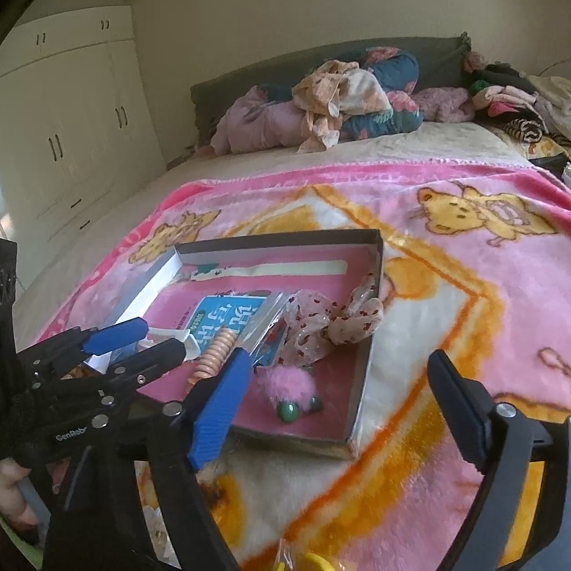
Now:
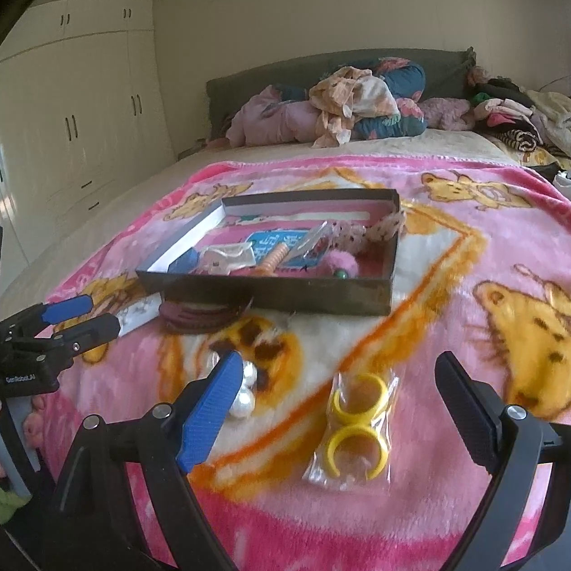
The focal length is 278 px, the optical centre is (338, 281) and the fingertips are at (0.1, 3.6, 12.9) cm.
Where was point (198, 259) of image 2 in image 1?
[137, 347]
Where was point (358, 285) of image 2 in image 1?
[305, 443]
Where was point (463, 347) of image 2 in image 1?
[446, 523]
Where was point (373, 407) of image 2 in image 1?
out of view
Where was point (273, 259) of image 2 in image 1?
[213, 356]
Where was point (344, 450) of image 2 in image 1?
out of view
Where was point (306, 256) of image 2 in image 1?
[254, 351]
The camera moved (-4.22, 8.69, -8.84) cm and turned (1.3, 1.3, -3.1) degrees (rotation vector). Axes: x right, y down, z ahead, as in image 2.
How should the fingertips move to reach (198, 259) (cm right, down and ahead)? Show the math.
In image 1: (137, 347)
Lens distortion: too large to triangulate
Depth ≈ 29.8 cm
Right of the camera ≈ -16.5 cm
Down from the camera ≈ -2.6 cm
Offset = (right, down, depth) − fingertips = (-16.5, -2.6, 29.8) − (0.1, 3.6, 12.9) = (-16.6, -6.2, 16.9) cm
Between the fingers? no
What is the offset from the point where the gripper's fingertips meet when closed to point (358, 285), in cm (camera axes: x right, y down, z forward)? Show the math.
In image 1: (305, 443)
Lens distortion: too large to triangulate
Depth ≈ 21.8 cm
Right of the camera = (x − centre x) × depth ÷ focal length = (358 − 338) × 21.8 ÷ 278 = 1.6 cm
Down from the camera = (y − centre y) × depth ÷ focal length = (285 − 281) × 21.8 ÷ 278 = 0.3 cm
Offset = (right, down, depth) − fingertips = (1.6, 0.3, 21.8) − (0.1, 3.6, 12.9) = (1.5, -3.3, 8.9) cm
Between the fingers? no
